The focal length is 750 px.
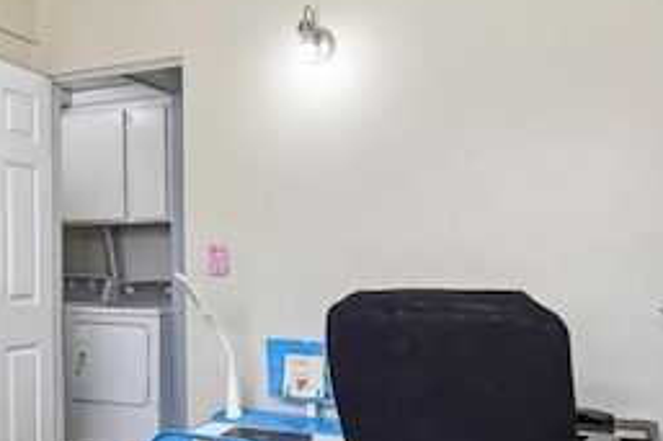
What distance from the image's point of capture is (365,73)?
287 centimetres

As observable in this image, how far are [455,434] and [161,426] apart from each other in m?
3.12

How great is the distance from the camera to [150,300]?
200 inches

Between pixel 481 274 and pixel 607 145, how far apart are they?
58 centimetres

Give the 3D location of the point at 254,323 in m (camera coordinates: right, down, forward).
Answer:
(-0.32, 0.42, 2.98)

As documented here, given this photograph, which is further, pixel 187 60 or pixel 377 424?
pixel 187 60

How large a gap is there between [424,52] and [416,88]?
0.13 meters

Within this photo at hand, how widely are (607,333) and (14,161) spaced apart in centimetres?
246

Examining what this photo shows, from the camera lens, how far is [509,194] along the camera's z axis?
106 inches

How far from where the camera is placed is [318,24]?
2.93 meters

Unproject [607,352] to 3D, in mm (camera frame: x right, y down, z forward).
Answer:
(880, 437, 2570)

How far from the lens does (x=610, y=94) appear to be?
2.61 metres

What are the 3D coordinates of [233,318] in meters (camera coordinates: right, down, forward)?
(-0.41, 0.40, 3.02)

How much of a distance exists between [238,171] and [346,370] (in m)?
1.40

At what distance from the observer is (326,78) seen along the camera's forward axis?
292cm

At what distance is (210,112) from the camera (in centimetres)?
309

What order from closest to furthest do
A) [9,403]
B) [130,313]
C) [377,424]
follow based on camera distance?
[377,424]
[9,403]
[130,313]

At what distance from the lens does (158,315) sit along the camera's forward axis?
4435 mm

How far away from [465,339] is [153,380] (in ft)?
10.4

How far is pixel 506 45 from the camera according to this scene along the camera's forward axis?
2.72m

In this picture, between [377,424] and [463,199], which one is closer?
[377,424]

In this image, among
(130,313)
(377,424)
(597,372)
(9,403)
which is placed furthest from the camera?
(130,313)
